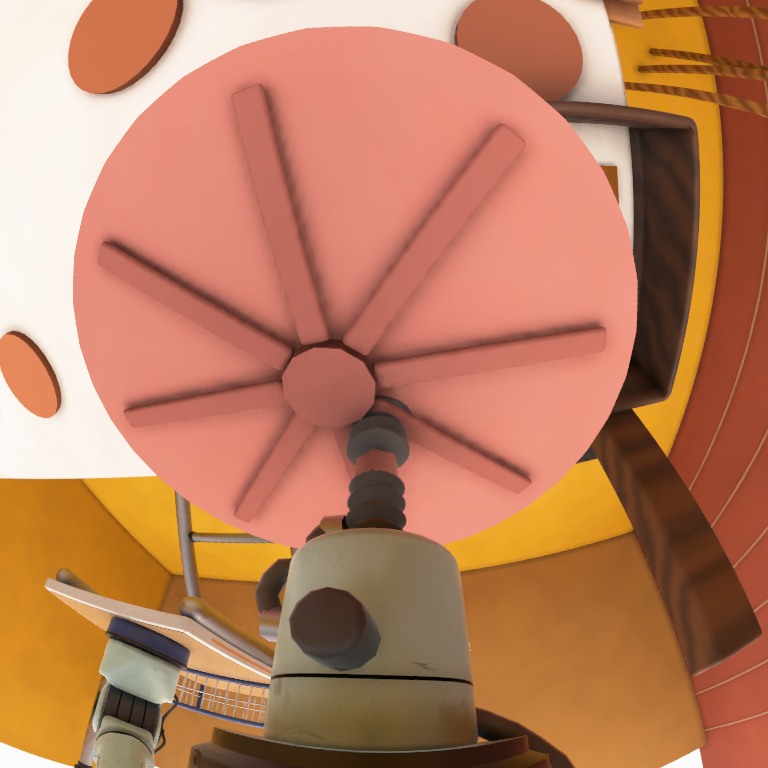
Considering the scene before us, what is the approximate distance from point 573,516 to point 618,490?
1880 millimetres

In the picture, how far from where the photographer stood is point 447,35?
19.4cm

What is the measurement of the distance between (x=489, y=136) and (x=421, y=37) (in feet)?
0.106

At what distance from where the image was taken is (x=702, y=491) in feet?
4.055

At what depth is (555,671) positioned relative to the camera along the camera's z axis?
1395 millimetres

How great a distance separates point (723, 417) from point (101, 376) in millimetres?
1858

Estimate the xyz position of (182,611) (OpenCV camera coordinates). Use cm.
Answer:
(-32.8, 37.0, 44.6)

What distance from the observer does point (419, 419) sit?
4.71 inches

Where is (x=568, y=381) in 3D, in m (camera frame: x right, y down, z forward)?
(0.063, -0.001, 0.114)

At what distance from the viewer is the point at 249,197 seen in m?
0.085

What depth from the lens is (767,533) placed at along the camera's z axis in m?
0.757

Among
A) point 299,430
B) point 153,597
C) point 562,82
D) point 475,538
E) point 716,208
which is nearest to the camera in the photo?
point 299,430

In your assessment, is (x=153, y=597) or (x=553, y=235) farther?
(x=153, y=597)

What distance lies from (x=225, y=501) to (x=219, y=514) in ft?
0.043

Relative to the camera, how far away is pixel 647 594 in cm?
156.0

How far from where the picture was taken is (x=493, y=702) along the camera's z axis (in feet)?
4.417

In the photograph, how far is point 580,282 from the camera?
95 millimetres

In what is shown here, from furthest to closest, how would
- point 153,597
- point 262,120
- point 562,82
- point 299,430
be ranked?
point 153,597 → point 562,82 → point 299,430 → point 262,120

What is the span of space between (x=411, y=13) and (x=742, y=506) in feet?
6.106

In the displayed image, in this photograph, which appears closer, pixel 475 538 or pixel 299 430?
pixel 299 430

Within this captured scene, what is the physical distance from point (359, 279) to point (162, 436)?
0.344 ft

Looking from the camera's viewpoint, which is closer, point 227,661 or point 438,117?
point 438,117

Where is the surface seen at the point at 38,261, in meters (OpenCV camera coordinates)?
(-0.428, -0.152, 0.286)
